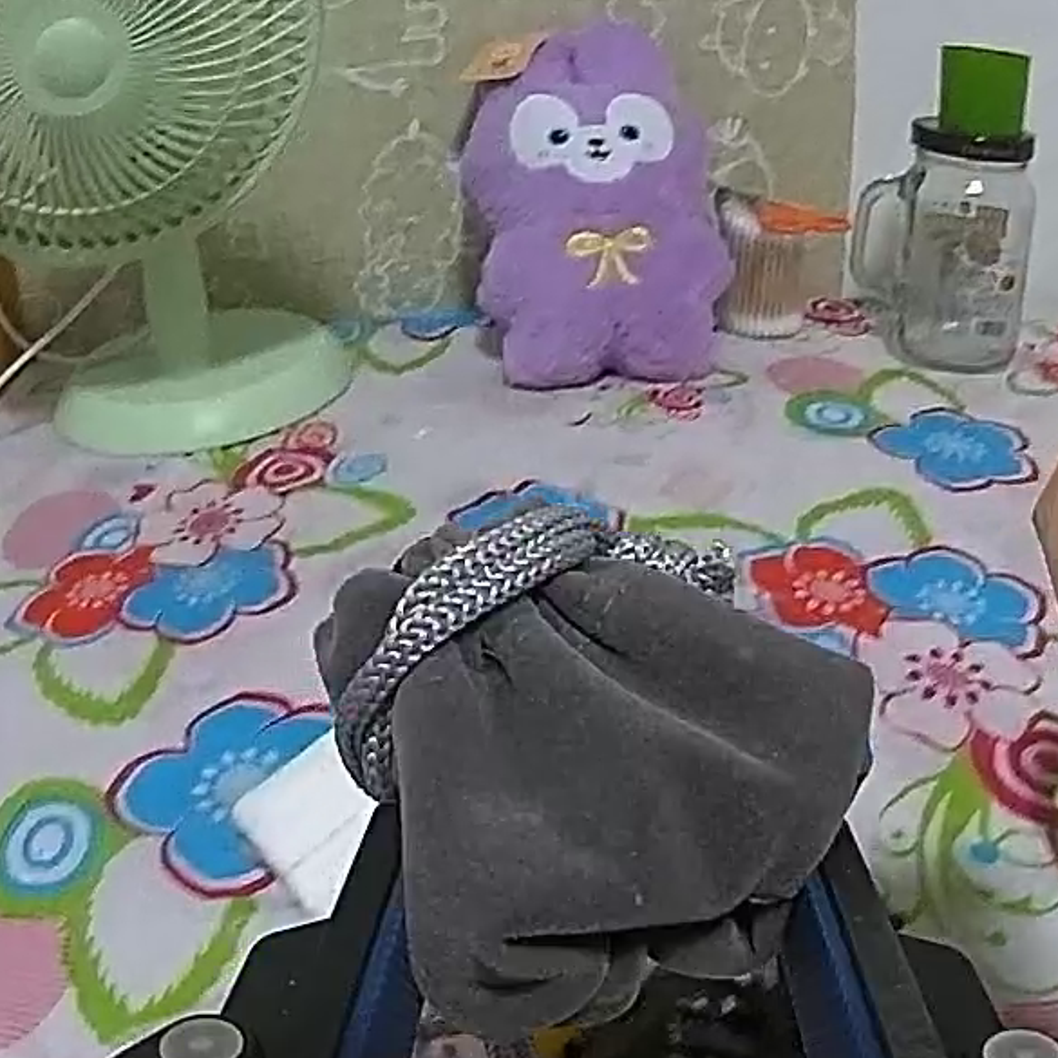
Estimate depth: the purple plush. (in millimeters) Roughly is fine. 579 mm.
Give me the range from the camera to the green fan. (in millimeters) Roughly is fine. 387 mm.
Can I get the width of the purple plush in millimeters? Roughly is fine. 125 mm.
